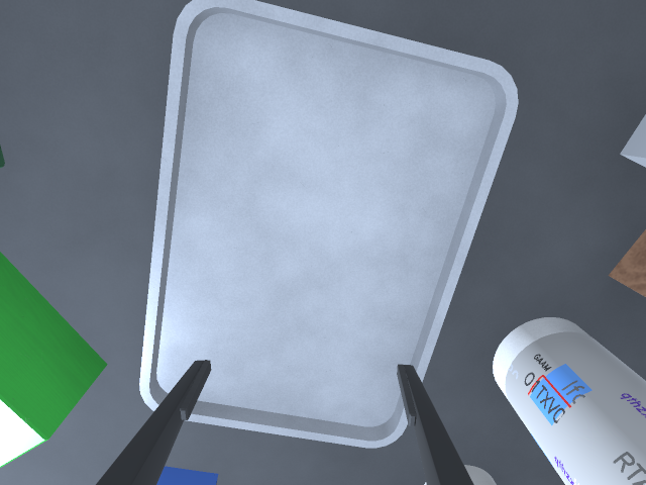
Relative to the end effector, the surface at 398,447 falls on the right.
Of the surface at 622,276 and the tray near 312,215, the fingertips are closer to the tray near 312,215.
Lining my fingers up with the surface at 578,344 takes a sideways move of 13 centimeters to the right.
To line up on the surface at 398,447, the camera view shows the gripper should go down.
